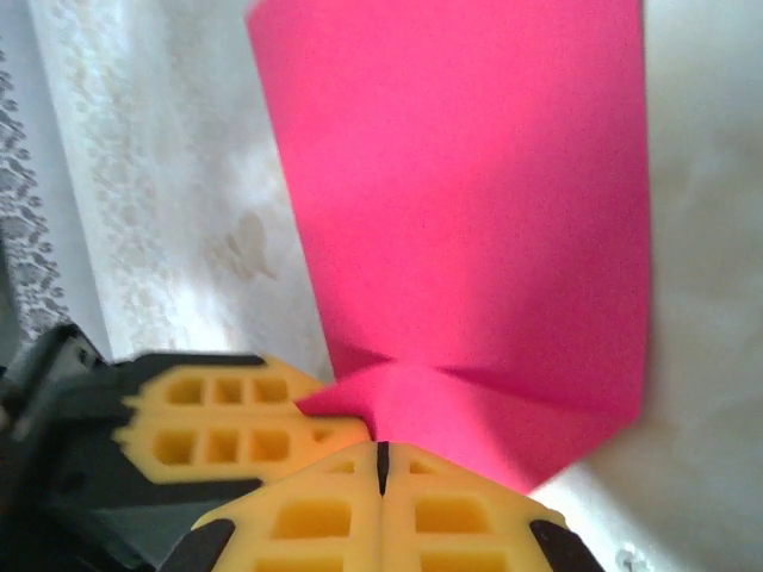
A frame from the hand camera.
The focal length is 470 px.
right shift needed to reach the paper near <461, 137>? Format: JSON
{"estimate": true}
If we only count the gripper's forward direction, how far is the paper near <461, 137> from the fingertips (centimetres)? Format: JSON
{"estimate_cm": 3.0}
